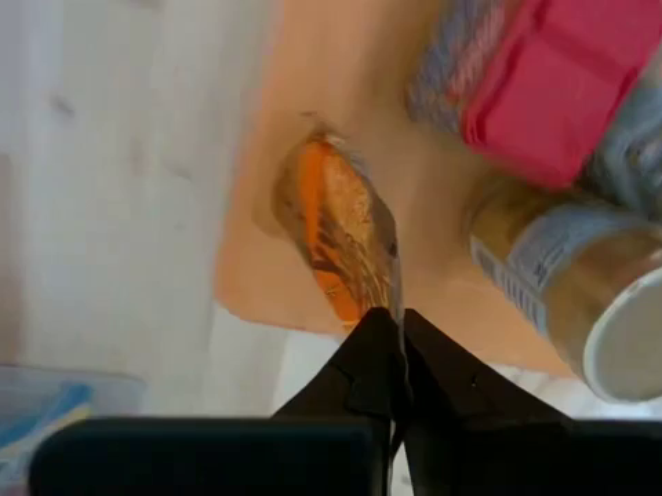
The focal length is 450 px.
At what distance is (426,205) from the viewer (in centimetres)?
24.0

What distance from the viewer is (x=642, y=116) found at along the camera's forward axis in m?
0.157

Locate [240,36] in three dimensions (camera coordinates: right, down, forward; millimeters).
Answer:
(-39, -93, 199)

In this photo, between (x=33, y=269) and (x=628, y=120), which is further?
(x=33, y=269)

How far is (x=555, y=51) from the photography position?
0.135m

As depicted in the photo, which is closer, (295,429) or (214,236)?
(295,429)

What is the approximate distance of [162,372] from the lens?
0.262 metres

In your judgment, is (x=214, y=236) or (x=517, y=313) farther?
(x=517, y=313)

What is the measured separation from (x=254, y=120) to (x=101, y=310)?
13.0 centimetres

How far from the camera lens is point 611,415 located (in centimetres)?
32.7

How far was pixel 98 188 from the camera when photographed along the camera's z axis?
0.218m

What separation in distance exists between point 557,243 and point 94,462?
0.173 metres

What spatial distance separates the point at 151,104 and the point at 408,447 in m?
0.184

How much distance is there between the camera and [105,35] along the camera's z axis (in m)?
0.193

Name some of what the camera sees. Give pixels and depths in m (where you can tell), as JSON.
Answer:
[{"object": "red box", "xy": [557, 76], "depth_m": 0.138}, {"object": "orange-red seasoning packet", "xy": [339, 247]}]

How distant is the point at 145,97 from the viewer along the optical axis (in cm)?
20.4

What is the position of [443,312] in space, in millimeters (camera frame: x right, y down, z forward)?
(68, 39, 269)

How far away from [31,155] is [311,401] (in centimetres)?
20.7
